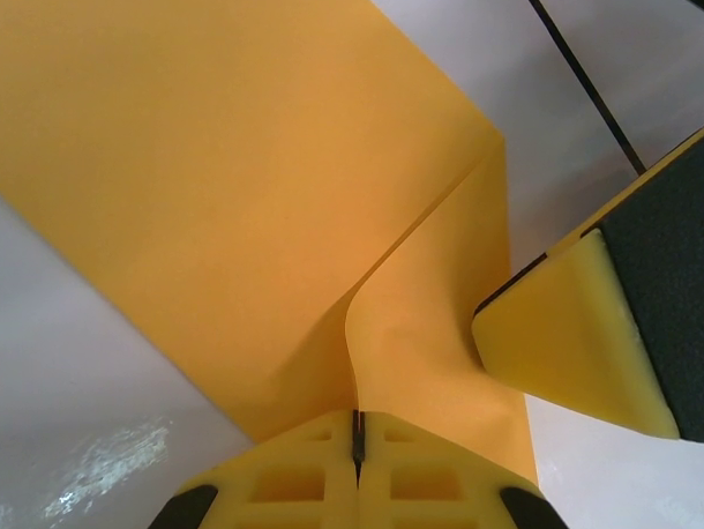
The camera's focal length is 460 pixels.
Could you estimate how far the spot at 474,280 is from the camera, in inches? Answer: Around 4.4 in
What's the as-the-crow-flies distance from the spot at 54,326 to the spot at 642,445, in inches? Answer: Around 5.5 in
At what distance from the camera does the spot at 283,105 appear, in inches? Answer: Around 4.4 in
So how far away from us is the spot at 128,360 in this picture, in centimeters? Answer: Around 9.0 cm
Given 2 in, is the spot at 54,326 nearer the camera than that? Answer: No
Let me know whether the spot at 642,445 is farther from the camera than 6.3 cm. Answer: Yes
